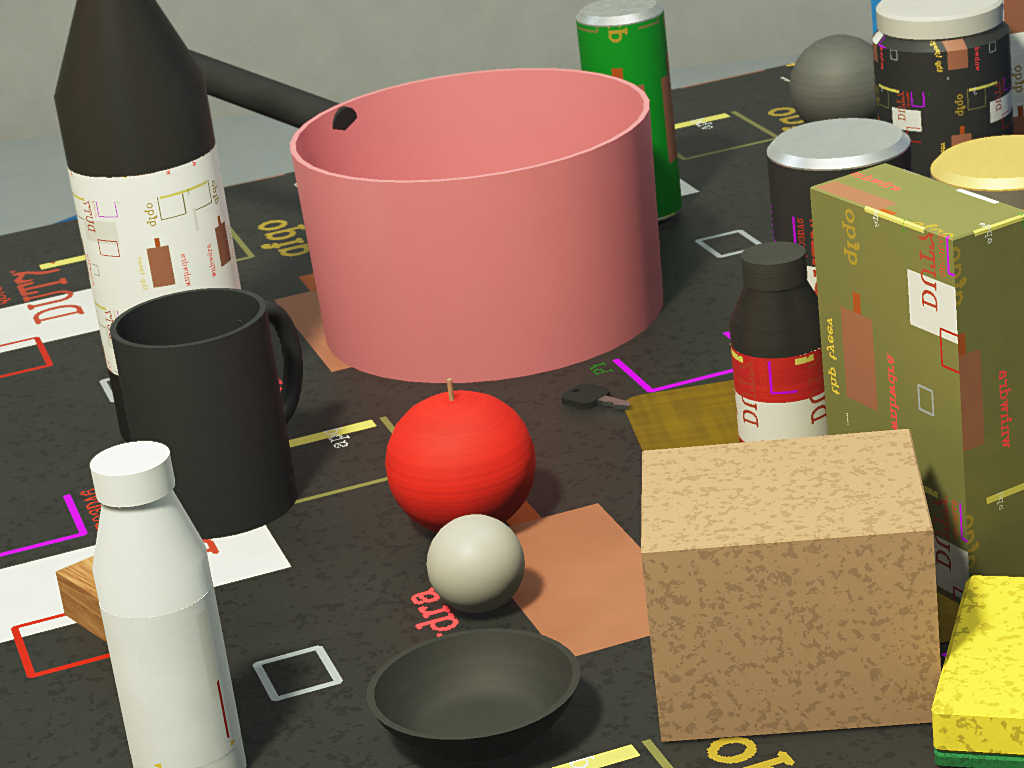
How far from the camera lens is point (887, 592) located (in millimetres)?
917

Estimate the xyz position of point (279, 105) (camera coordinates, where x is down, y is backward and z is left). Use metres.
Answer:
(-0.163, -1.423, 0.136)

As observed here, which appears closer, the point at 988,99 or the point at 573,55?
the point at 988,99

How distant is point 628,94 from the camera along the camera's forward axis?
1.379m

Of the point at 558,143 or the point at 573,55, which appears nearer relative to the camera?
the point at 558,143

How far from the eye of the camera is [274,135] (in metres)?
4.117

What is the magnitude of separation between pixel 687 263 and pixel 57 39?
2959mm

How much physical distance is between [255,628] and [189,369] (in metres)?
0.132

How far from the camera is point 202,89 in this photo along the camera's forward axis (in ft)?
4.015

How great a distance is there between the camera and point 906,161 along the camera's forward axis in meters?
1.247

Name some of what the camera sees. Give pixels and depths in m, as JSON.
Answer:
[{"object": "box", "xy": [931, 349], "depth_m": 0.984}, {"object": "jar", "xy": [943, 73], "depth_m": 1.444}]

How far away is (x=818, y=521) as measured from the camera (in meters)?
0.921

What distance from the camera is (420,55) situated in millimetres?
4206

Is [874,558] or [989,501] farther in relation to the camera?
[989,501]

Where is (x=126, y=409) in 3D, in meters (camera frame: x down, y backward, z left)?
(0.012, -1.163, 0.184)

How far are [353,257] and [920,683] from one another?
47.7 cm

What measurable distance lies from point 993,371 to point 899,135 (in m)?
0.299

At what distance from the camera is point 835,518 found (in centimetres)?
92.2
